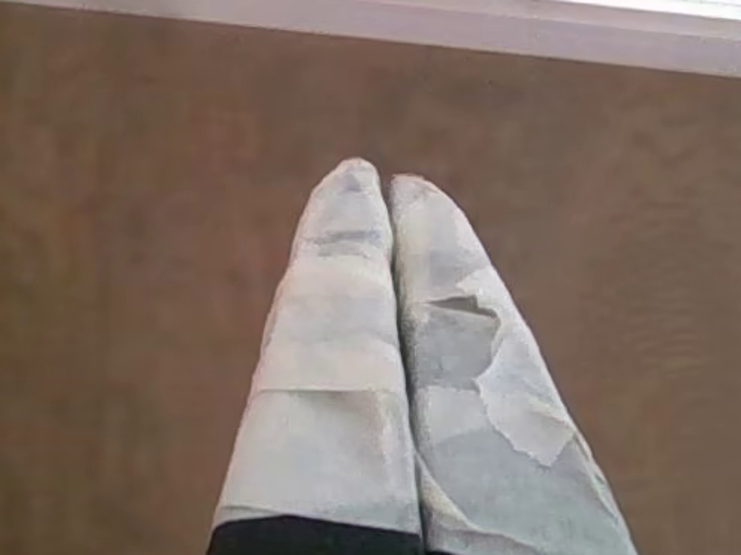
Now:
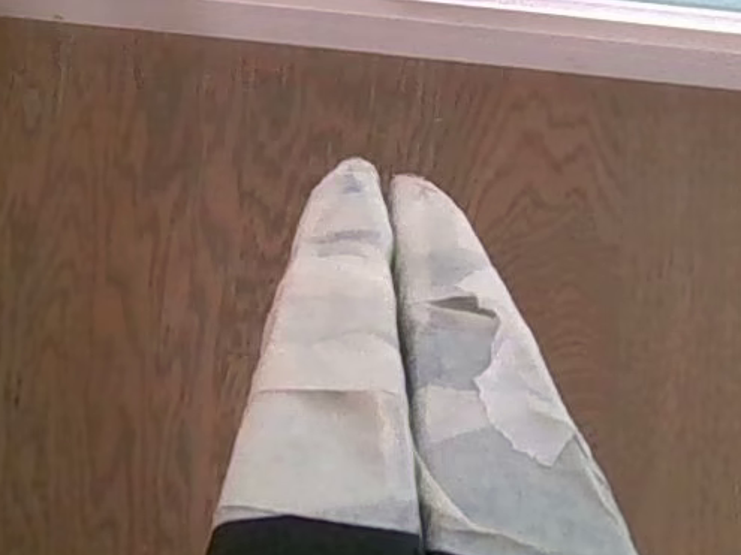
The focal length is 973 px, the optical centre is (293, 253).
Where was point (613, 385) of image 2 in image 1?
[728, 383]
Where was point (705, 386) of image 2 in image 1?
out of view
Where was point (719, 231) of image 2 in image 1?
out of view
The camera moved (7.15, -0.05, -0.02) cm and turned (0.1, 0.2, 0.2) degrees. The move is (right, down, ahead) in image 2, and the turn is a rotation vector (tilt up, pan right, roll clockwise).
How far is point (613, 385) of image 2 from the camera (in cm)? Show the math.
Match in image 1: (728, 383)
Lens distortion: small
With the camera's turn undone = (728, 383) rotated by (-0.1, -0.2, -0.2) degrees = (724, 383)
Disparity in x = 724 - 613 = 111 px
Pixels from centre = 724 - 293 = 431 px
Depth = (focal length * move right - pixels from centre * move ahead) / disparity = (973 * 7.15 - 431 * (-0.02)) / 111 = (6956.95 - (-8.62)) / 111 = 6965.57 / 111 = 62.8 cm
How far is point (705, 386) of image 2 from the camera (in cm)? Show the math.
Match in image 1: out of view, so can't triangulate
Depth by eye ~ 61.8 cm
